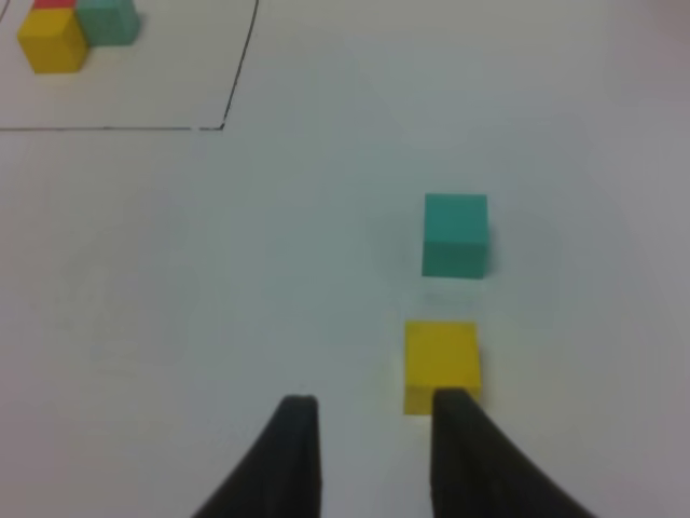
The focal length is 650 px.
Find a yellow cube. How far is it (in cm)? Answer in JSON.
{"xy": [442, 362], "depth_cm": 36.1}
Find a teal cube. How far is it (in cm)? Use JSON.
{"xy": [455, 233], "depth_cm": 40.9}
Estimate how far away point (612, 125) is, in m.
0.517
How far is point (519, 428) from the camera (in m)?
0.367
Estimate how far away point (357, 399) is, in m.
0.382
